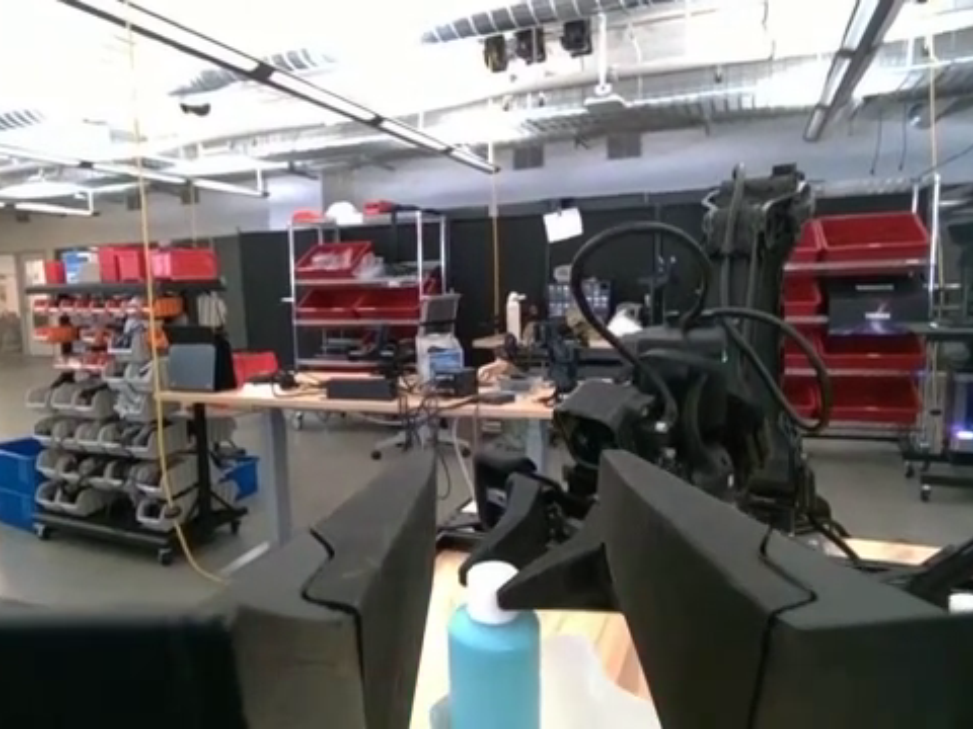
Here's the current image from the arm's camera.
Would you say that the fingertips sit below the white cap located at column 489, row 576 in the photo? No.
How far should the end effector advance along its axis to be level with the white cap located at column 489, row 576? 19.2cm.
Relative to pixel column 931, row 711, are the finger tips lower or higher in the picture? Higher.
